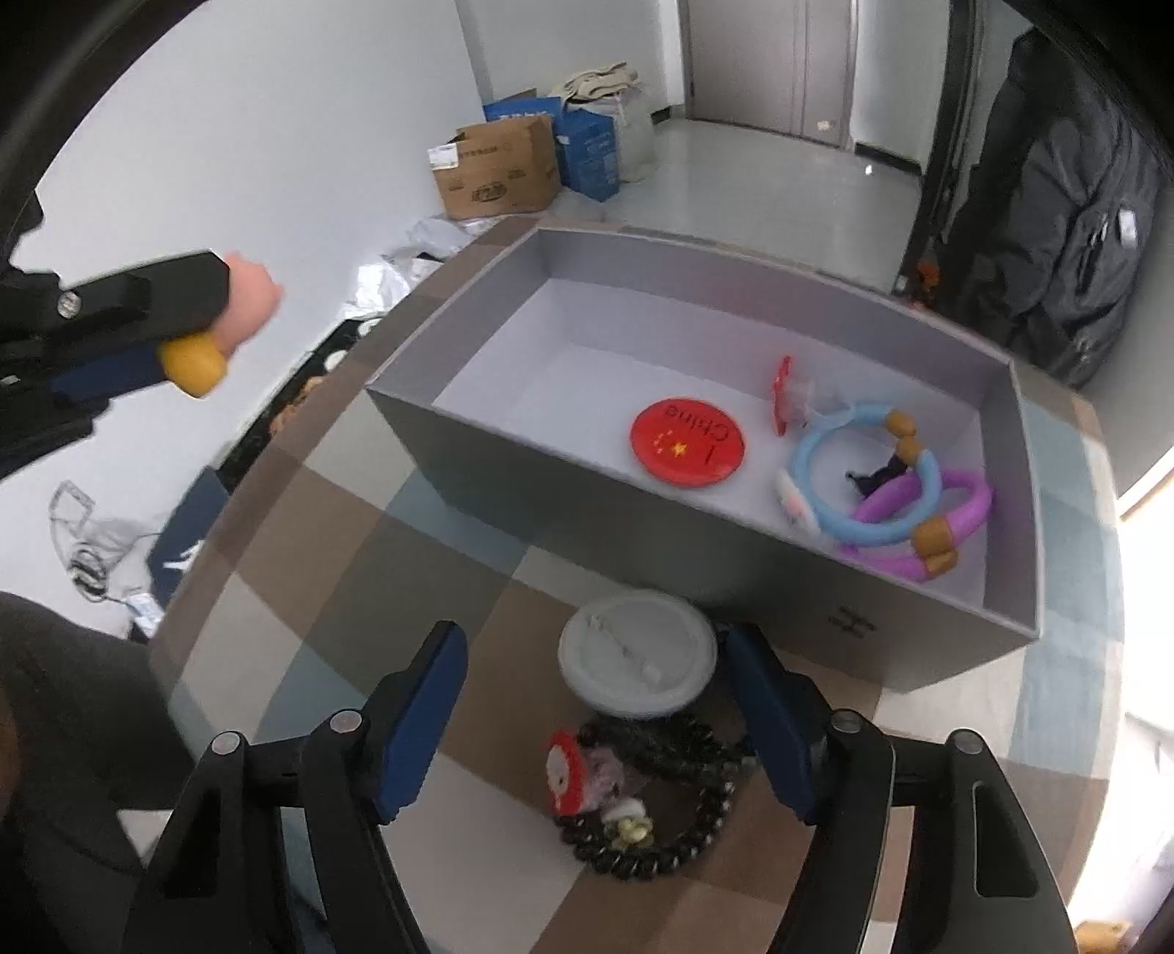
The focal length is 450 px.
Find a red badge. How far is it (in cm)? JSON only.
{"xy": [689, 440], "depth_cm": 15.9}
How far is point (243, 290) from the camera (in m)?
0.063
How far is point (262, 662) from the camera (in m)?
0.137
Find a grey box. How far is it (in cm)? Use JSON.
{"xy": [734, 543], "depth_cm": 8.7}
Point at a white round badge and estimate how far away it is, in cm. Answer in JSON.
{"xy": [637, 660], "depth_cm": 11.4}
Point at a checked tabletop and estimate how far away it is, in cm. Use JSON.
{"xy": [308, 528], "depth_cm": 16.6}
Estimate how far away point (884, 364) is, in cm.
12.9
